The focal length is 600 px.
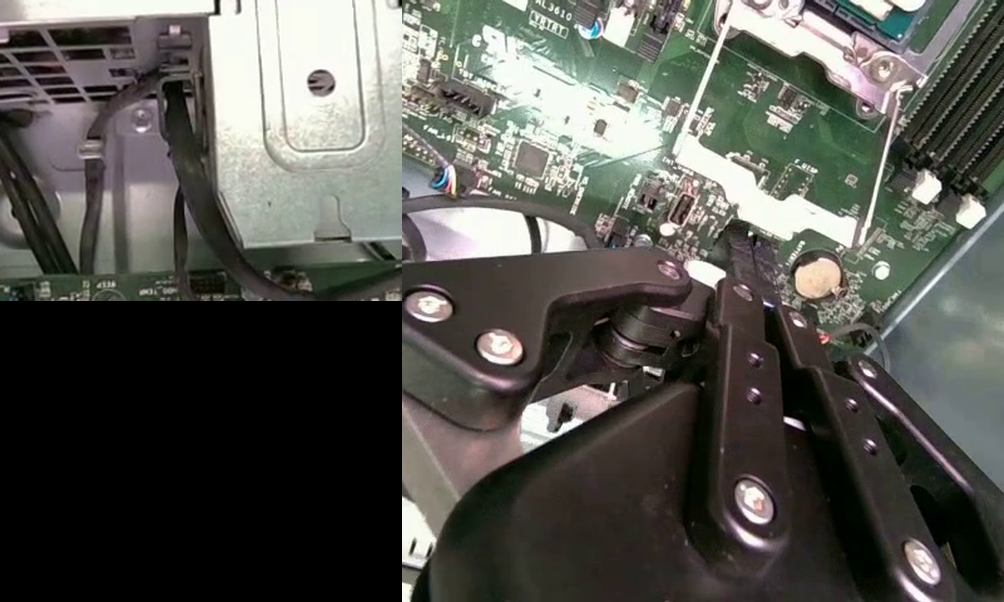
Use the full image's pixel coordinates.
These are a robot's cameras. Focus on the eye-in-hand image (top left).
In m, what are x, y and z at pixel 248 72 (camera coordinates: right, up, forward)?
(0.010, 0.017, 0.136)

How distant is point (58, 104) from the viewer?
22.1 cm

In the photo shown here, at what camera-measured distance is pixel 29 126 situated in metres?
0.23

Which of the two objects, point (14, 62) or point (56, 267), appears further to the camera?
point (56, 267)

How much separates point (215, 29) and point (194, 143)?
0.03 m

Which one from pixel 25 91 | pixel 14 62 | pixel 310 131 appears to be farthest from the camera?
pixel 25 91

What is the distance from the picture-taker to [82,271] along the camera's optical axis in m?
0.21

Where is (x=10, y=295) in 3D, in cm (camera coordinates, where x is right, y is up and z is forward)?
(-6.2, -4.7, 18.9)

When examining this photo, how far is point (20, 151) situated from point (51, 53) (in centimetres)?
7.9

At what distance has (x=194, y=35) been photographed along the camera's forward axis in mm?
149

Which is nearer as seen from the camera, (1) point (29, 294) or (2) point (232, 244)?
(2) point (232, 244)

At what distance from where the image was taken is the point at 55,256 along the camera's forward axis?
0.22 meters

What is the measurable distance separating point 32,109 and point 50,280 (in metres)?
0.07

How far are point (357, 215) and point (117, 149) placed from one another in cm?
11.7

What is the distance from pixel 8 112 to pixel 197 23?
107mm

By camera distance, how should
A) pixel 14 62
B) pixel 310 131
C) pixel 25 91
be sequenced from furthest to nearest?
pixel 25 91 → pixel 14 62 → pixel 310 131

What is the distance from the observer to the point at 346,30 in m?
0.14

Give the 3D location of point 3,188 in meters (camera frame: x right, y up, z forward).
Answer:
(-0.075, -0.014, 0.225)

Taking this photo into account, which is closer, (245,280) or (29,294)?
(245,280)

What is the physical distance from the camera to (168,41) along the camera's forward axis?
15.5 cm

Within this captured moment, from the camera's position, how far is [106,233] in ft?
0.74

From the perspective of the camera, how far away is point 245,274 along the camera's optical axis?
0.15m

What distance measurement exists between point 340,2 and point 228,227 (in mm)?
57
